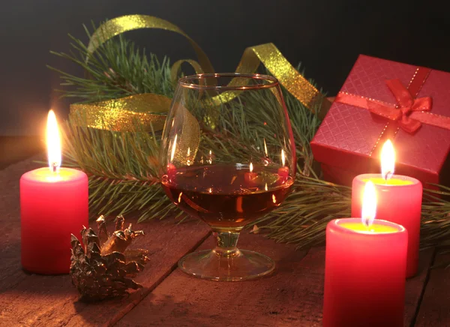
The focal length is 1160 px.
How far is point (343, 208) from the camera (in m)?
0.79
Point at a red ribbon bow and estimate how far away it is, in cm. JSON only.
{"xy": [401, 106], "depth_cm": 83.0}
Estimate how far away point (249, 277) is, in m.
0.70
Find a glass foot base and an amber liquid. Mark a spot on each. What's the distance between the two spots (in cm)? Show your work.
Glass foot base: pixel (226, 265), depth ≈ 72.0 cm
Amber liquid: pixel (226, 192), depth ≈ 69.1 cm
Gap across the image ≈ 4.6 cm
Depth gap = 72.0 - 69.1 = 2.9 cm
Distance = sqrt(gap across the image^2 + depth gap^2) = sqrt(4.6^2 + 2.9^2) = 5.4 cm
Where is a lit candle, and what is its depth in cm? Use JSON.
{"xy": [52, 209], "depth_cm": 70.9}
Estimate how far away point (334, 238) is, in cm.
62.0
